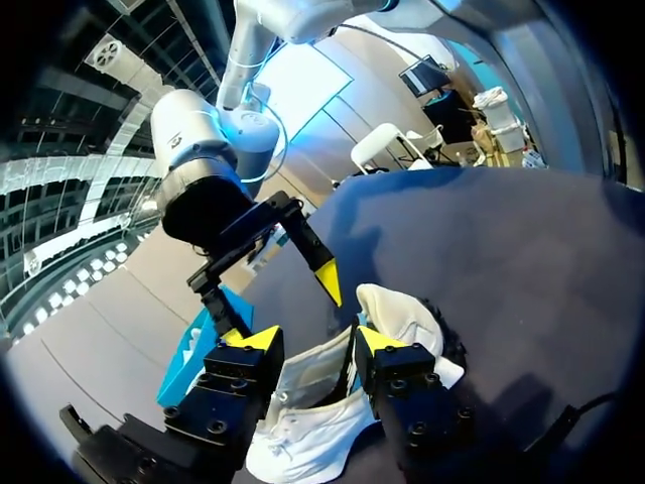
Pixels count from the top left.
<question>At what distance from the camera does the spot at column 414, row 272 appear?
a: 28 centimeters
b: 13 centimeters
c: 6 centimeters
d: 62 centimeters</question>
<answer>a</answer>
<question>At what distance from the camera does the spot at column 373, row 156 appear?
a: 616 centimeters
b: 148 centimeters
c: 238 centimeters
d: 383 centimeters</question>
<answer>b</answer>
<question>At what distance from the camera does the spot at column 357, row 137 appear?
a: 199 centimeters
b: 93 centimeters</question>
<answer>a</answer>
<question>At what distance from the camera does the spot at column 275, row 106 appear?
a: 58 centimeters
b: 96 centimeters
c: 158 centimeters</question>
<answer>c</answer>
